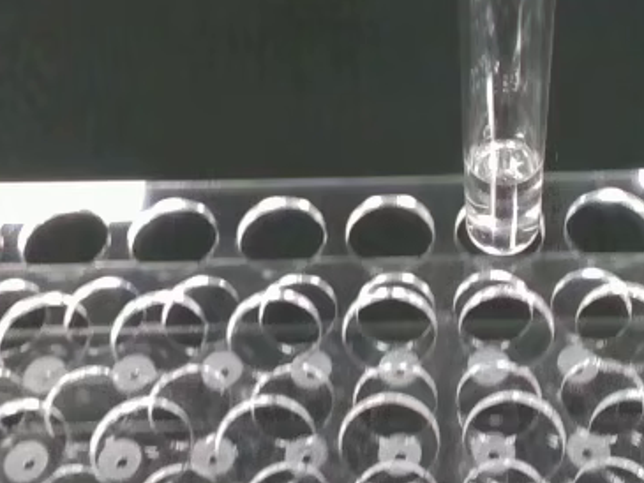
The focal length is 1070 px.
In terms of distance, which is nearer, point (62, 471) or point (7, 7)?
point (62, 471)

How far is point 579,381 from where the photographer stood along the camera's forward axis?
276 millimetres

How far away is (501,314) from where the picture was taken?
29.1 centimetres

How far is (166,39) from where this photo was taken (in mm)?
373

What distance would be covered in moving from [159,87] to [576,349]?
167mm

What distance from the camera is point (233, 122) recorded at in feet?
1.145

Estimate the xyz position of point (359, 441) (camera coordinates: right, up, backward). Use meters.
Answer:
(0.010, -0.051, -0.276)

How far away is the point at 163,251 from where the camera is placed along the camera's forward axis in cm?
31.9

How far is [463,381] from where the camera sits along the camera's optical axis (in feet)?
0.896

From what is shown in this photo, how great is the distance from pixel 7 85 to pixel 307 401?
161mm

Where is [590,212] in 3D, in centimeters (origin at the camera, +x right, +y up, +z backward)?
(7.9, 0.9, -31.3)

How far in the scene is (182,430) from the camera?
286mm

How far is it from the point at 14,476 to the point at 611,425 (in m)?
0.152

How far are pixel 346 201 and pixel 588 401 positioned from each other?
0.087 m

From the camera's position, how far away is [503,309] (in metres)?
0.291

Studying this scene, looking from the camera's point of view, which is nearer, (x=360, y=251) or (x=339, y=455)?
(x=339, y=455)

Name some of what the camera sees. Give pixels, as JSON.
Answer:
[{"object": "test tube", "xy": [507, 67]}]

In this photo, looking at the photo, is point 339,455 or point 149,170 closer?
point 339,455
